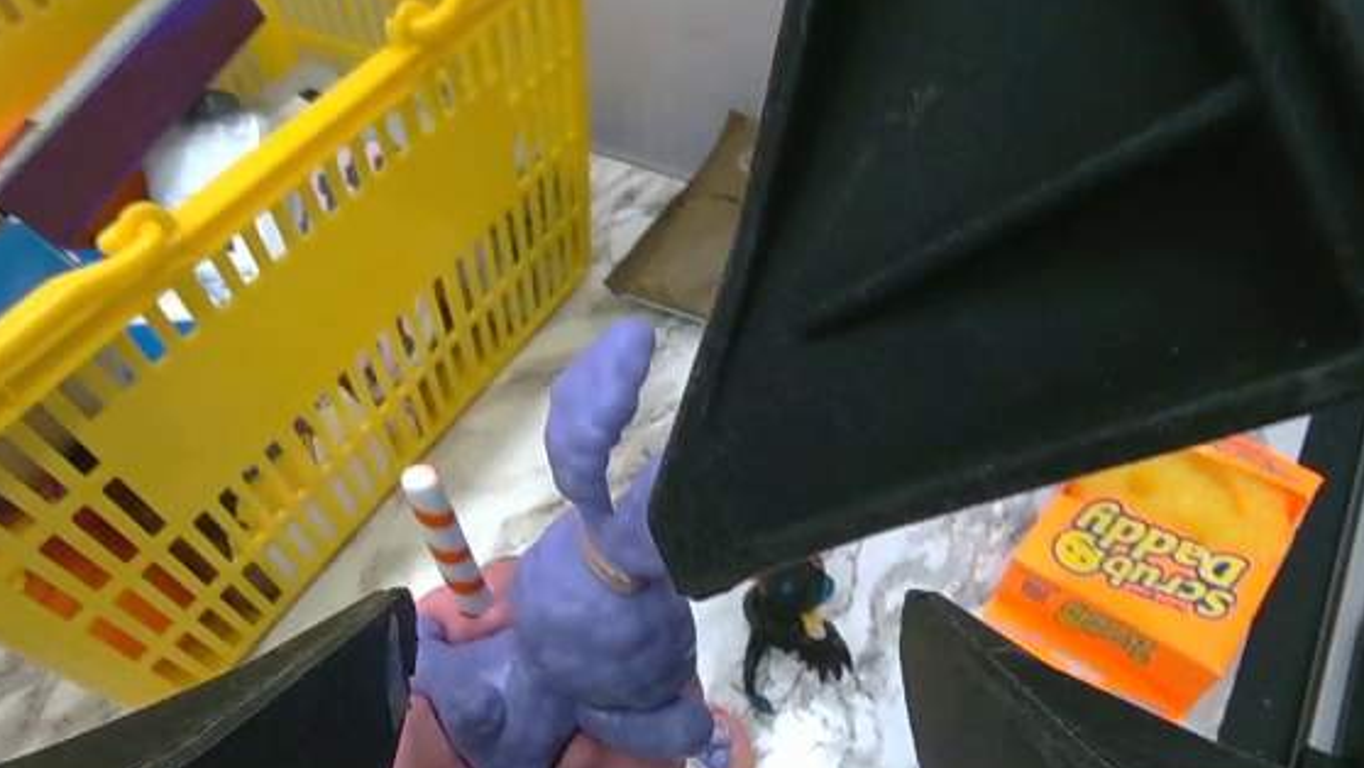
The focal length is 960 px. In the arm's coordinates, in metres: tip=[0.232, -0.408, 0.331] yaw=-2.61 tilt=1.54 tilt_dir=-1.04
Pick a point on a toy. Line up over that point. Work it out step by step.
Toy: pixel (783, 600)
Going straight down, the gripper lands at: (654, 616)
Offset right in the picture ≈ 0.029 m
Offset up in the picture ≈ 0.163 m
Picture right, in the arm's axes = (cos(yaw), sin(yaw)) = (cos(-2.61), sin(-2.61)) = (-0.862, -0.507)
Picture up, in the arm's axes = (-sin(yaw), cos(yaw)) = (0.507, -0.862)
Move = offset right × picture right + offset up × picture up = 0.029 × (-0.862, -0.507) + 0.163 × (0.507, -0.862) = (0.058, -0.155) m
Goal = tip + move = (0.232, -0.408) + (0.058, -0.155) = (0.290, -0.563) m
Distance to move = √(0.058² + (-0.155)²) = 0.165 m
Lined up already (within 0.02 m)? 0.165 ≥ 0.02, so no
